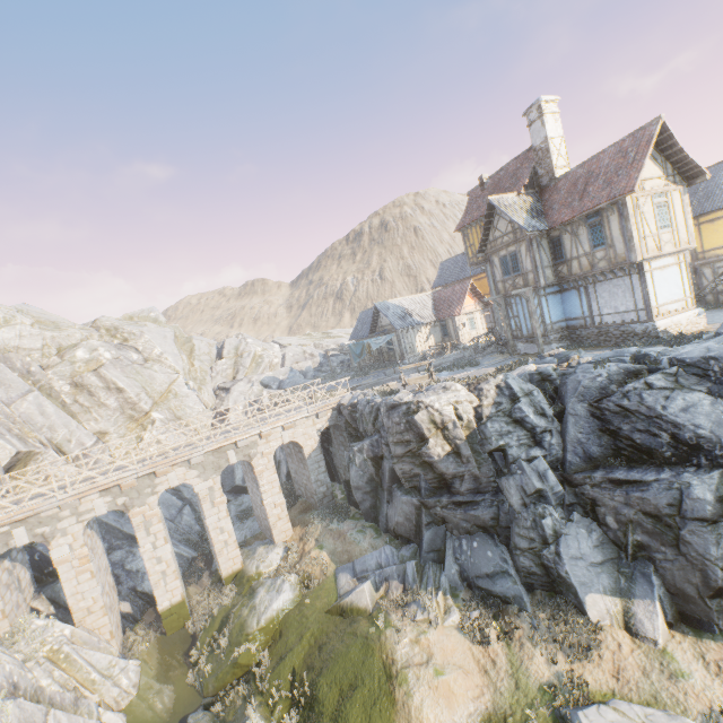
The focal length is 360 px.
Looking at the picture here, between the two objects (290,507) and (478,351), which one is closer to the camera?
(290,507)

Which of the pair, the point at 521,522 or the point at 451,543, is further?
the point at 451,543

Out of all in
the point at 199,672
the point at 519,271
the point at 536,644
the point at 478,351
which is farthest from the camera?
the point at 478,351

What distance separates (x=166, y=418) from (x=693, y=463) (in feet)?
115

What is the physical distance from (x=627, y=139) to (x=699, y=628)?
20.2m

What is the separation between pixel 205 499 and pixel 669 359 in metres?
21.5

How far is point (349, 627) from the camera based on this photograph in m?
13.9

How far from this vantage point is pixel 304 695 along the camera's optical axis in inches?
484

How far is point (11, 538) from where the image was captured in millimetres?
15008

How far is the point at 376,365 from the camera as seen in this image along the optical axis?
36.9 meters

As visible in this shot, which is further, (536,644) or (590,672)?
(536,644)

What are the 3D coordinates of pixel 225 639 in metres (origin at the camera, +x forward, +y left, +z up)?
(15.14, 5.70, -11.66)

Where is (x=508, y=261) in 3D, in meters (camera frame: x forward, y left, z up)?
(22.73, -9.27, 6.29)

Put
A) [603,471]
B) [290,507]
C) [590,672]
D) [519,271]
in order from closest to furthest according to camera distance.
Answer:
[590,672] → [603,471] → [519,271] → [290,507]

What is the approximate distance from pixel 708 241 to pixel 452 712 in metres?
28.4

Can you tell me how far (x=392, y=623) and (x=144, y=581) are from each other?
52.3 ft

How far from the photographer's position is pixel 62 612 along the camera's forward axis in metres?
17.4

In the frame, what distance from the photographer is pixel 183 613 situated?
1800cm

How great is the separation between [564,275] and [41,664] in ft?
96.4

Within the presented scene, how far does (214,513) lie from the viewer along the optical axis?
62.3 ft

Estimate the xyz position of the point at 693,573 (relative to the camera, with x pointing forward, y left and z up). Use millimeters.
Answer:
(11234, -10304, -6583)

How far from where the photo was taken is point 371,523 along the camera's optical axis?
20.0 metres

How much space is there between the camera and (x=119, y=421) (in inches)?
1184
